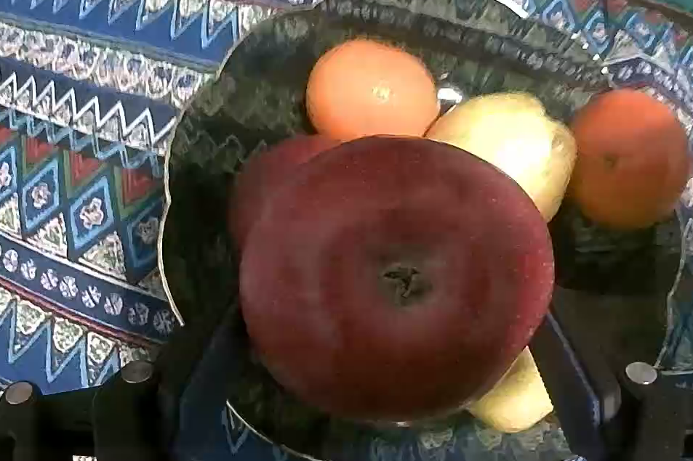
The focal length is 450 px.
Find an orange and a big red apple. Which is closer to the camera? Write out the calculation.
Orange: at (366, 86), depth ≈ 19.3 cm
Big red apple: at (398, 272), depth ≈ 7.6 cm
Compare the depths: 7.6 < 19.3
Closer: big red apple
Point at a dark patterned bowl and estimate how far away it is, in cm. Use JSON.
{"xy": [471, 40], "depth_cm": 25.4}
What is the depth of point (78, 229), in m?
0.19
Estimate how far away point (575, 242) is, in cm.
21.1
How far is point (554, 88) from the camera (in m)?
0.24
